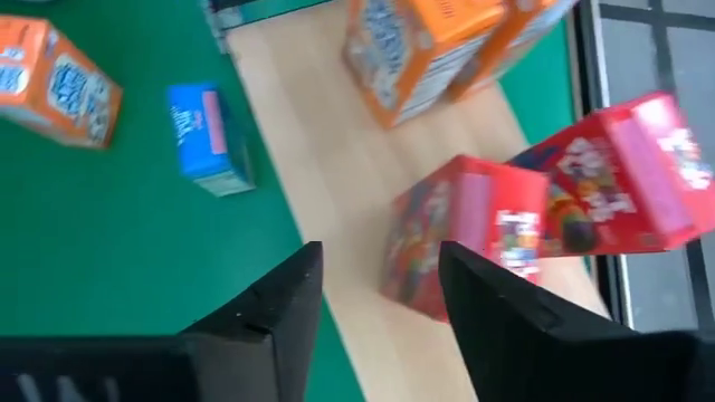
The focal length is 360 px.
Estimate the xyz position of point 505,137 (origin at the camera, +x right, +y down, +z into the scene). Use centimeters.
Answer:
(12.4, -5.2, 30.2)

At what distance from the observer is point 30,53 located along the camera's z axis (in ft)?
0.95

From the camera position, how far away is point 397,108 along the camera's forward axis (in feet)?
0.81

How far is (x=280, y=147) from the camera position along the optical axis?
0.903 feet

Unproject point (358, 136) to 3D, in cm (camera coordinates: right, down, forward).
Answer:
(0.1, -4.9, 28.5)

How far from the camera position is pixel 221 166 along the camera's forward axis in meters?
0.30

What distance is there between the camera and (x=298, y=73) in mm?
288

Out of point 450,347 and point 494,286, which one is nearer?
point 494,286

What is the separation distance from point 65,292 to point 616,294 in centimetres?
61.2

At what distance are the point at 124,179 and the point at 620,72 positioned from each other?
1.82 metres

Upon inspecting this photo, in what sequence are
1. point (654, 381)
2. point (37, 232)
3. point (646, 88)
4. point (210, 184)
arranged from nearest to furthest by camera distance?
point (654, 381)
point (210, 184)
point (37, 232)
point (646, 88)

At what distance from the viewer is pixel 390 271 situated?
0.828 feet

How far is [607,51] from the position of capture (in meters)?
1.51

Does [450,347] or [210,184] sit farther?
[210,184]

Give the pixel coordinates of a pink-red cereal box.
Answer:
[464,241]

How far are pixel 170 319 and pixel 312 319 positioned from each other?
354 millimetres

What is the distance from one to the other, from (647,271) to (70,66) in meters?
1.74

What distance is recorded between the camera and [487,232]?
0.15m
